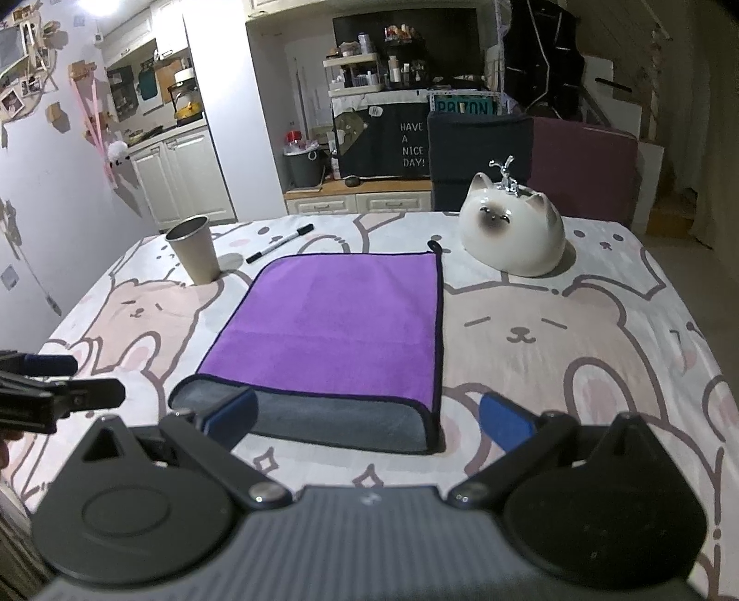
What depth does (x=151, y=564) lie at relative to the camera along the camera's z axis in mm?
33

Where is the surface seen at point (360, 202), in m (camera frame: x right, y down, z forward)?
(-0.063, -0.731, 2.149)

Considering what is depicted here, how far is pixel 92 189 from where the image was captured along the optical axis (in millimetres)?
829

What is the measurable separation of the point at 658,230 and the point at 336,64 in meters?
2.475

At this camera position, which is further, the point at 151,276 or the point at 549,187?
the point at 549,187

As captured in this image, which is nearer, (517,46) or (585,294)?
(585,294)

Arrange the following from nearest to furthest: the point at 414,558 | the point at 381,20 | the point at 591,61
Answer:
the point at 414,558
the point at 591,61
the point at 381,20

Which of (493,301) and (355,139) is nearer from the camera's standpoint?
(493,301)

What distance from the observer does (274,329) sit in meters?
0.435

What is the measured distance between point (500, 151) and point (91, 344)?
128.1 cm

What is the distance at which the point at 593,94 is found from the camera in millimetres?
1351

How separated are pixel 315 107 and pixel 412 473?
255.3 cm

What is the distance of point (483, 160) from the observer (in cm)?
107.5

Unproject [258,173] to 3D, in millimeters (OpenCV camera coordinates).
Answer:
(-755, -959, 2109)

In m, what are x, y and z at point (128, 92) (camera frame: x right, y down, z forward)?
(-2.230, -2.055, 2.062)

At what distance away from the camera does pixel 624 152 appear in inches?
53.47

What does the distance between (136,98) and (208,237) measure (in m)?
3.106

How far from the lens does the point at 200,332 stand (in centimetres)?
45.8

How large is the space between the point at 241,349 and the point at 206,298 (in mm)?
164

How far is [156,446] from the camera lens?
0.076m

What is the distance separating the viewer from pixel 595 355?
33.8cm

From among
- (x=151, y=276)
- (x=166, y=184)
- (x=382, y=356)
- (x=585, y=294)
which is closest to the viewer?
(x=382, y=356)

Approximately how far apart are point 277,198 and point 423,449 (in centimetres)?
225.1
